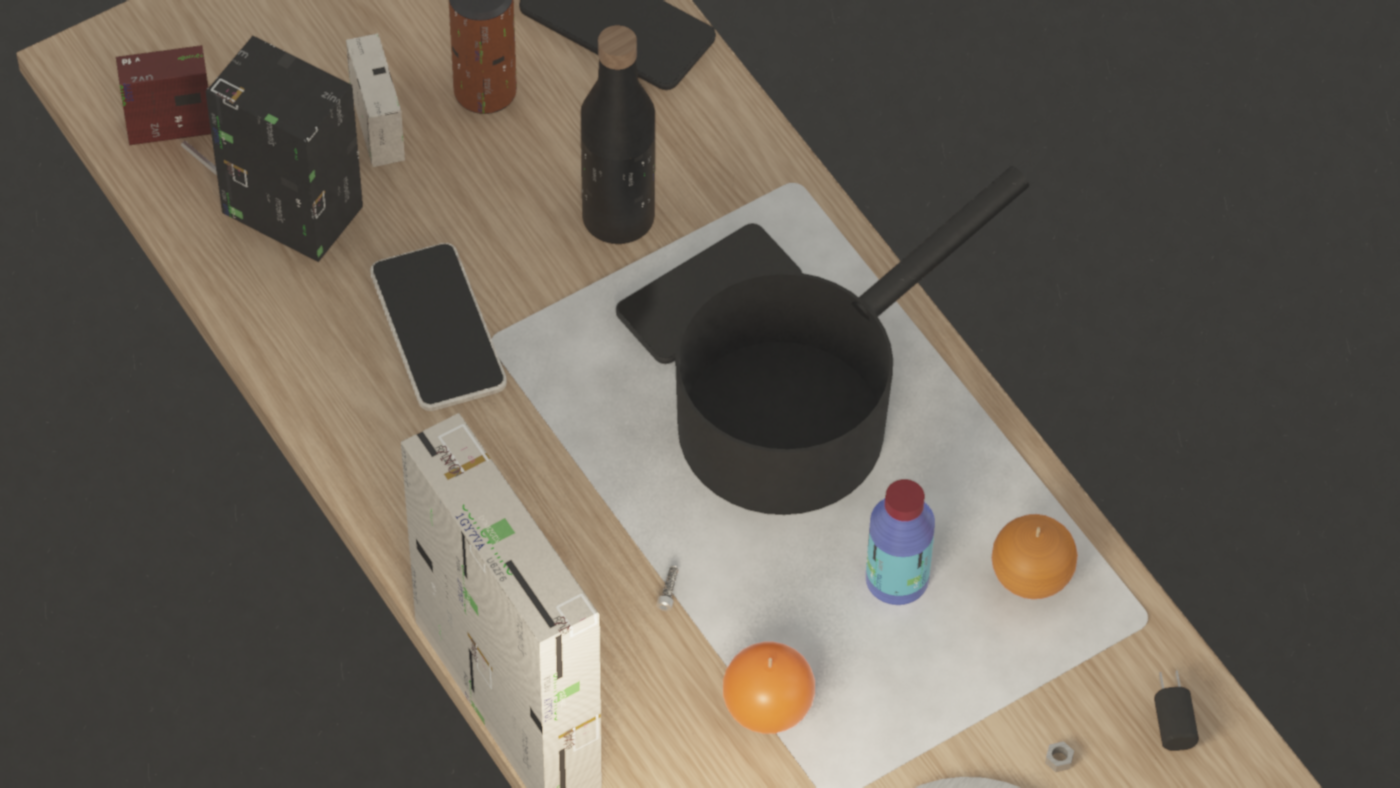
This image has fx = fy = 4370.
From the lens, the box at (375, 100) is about 11.7ft away.
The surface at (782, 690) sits 10.8ft from the camera.
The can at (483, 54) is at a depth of 11.7ft.
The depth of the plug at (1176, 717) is 10.9ft.
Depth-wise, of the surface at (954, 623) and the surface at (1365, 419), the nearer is the surface at (954, 623).
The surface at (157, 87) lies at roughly 11.7ft from the camera.
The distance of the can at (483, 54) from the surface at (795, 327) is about 1.1ft.
